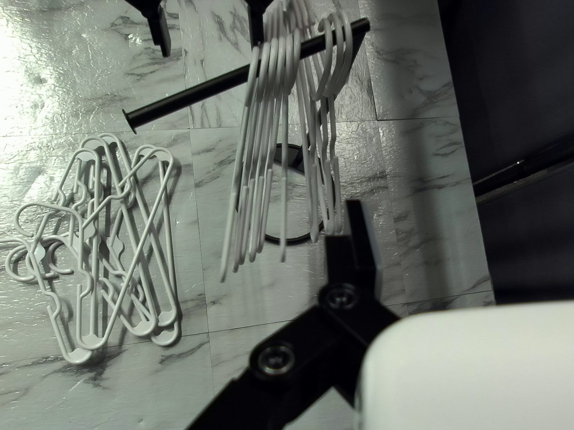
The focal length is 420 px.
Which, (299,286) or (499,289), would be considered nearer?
(299,286)

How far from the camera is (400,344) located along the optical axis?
7.2 centimetres

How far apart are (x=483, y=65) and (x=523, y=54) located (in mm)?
103

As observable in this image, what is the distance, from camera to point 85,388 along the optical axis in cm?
56.4

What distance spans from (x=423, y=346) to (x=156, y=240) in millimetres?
584

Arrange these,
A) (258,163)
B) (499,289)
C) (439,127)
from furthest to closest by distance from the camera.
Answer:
1. (499,289)
2. (439,127)
3. (258,163)

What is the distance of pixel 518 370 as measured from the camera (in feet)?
0.210

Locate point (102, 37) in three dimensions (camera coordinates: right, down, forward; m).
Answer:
(-0.279, -0.269, 0.659)

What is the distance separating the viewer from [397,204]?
2.273 feet

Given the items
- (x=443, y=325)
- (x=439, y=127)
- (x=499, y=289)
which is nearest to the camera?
(x=443, y=325)

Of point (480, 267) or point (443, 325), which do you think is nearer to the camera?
point (443, 325)

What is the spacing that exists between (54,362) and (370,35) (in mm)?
706

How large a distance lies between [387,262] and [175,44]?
48.0 cm

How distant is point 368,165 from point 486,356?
0.648 metres

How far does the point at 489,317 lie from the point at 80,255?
602 millimetres

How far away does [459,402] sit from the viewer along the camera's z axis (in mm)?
61

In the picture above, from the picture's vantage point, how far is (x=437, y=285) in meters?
0.675

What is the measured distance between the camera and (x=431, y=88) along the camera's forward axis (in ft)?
2.452

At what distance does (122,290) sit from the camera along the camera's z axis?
0.586 meters

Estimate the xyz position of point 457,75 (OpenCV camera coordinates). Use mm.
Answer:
(371, -305, 909)

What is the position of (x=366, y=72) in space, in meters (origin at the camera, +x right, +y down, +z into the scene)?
(0.139, -0.247, 0.732)

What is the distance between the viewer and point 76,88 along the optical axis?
63.7cm

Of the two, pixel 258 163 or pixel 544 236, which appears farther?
pixel 544 236
